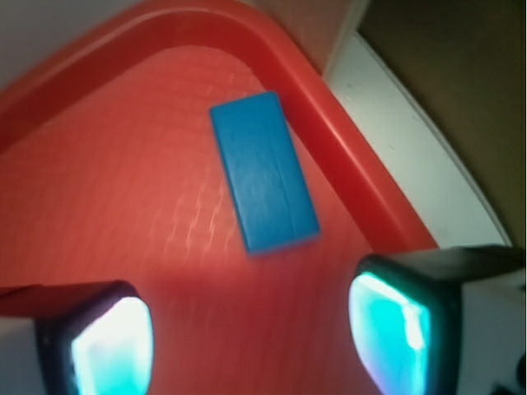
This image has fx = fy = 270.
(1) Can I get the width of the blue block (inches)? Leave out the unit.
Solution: 1.2
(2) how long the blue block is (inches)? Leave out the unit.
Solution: 2.6
